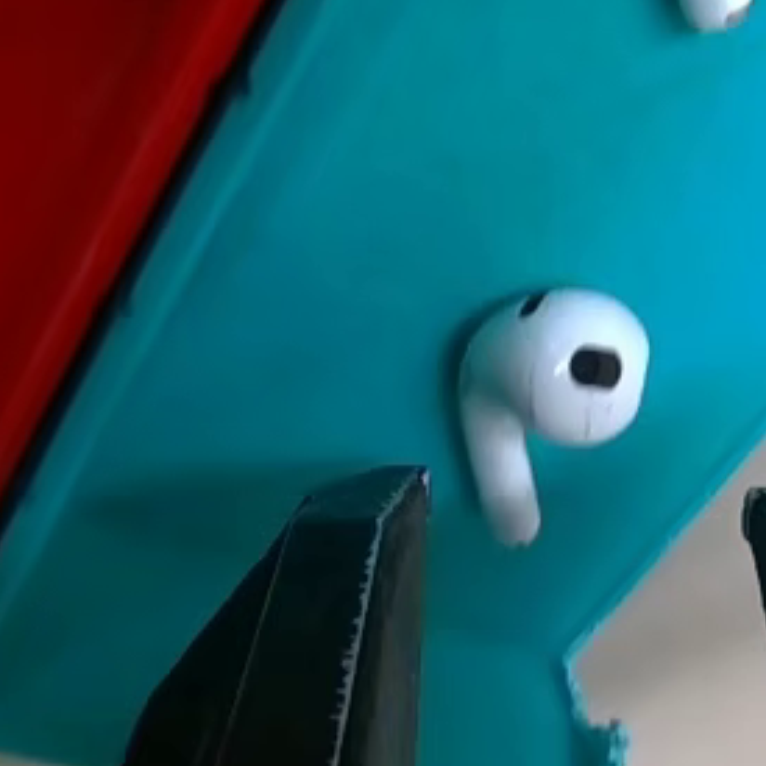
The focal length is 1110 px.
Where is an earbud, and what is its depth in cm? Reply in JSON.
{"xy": [555, 369], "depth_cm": 10.0}
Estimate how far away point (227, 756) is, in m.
0.063
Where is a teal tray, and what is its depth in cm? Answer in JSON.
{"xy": [486, 115], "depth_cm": 9.5}
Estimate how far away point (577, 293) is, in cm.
10.3
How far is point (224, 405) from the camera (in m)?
0.100
